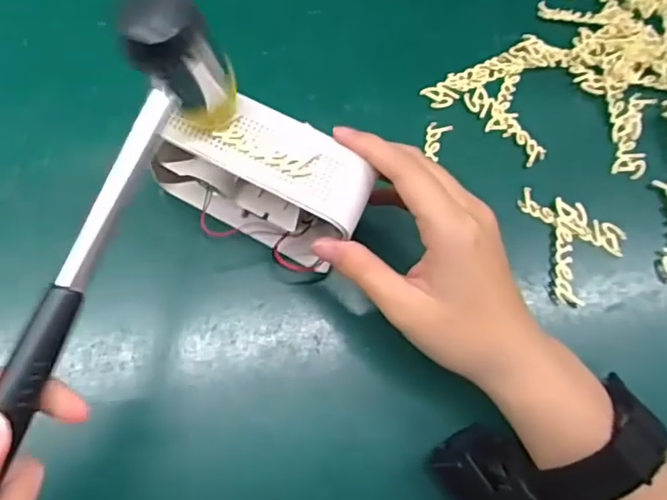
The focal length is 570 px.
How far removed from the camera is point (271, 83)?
0.400 m

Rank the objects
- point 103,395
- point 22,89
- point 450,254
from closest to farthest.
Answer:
point 450,254
point 103,395
point 22,89

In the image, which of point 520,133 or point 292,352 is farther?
point 520,133

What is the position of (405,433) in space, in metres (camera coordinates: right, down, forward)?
(0.036, 0.098, 0.348)

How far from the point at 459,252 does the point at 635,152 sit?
205 millimetres

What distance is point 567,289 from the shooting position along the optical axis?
37.9cm

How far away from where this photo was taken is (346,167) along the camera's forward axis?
0.932ft

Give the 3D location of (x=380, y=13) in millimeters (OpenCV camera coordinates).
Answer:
(35, -181, 425)

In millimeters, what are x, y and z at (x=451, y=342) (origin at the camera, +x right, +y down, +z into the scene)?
(51, 39, 285)

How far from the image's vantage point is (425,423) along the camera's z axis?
34.9 cm

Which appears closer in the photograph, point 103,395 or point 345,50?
point 103,395

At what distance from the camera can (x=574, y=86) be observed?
0.422 meters

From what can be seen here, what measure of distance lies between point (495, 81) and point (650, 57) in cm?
10.7

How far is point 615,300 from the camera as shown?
0.383m

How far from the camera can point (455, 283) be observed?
27.7cm

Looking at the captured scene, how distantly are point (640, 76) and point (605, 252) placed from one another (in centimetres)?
13.1

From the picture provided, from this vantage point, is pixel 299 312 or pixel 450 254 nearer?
pixel 450 254

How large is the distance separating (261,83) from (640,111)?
0.257 meters

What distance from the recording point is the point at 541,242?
0.391 metres

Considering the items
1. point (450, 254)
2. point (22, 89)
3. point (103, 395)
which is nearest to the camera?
point (450, 254)

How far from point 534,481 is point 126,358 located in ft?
0.733

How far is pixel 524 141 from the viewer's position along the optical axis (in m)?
0.402

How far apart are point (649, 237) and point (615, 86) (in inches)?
4.08
